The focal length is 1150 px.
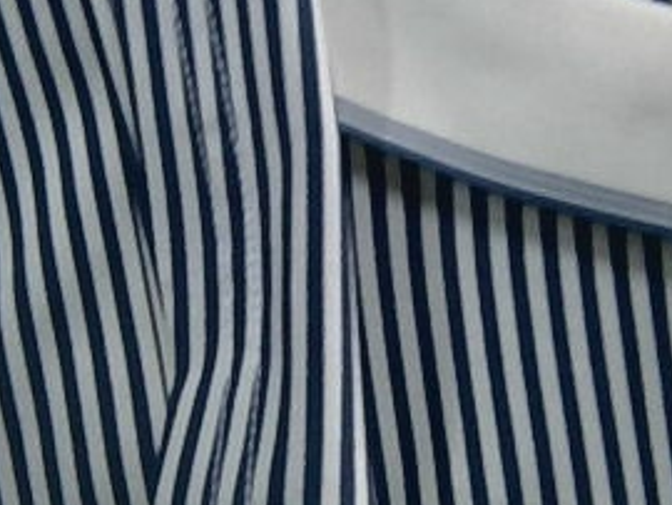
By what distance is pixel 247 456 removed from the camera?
0.679 ft

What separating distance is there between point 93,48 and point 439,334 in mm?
87

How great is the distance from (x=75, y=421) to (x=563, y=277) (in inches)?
3.73

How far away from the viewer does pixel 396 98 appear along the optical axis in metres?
0.216

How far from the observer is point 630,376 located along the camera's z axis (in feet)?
0.686

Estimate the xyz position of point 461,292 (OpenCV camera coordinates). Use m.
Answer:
(0.023, 0.007, 0.214)

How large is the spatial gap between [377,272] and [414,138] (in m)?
0.026

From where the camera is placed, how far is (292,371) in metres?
0.207

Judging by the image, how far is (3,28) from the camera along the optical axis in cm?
22.3

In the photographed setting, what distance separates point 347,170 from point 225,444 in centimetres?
5.6

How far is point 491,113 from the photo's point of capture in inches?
8.41

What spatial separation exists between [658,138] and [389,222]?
0.165 feet

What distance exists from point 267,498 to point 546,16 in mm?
101

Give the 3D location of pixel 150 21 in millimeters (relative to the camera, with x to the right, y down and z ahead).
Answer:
(-35, -44, 218)

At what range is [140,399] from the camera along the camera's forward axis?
0.713 ft

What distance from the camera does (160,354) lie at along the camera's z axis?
220 millimetres

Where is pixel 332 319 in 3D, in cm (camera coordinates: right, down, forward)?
(-0.1, 1.2, 20.6)

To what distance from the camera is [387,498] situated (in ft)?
0.691
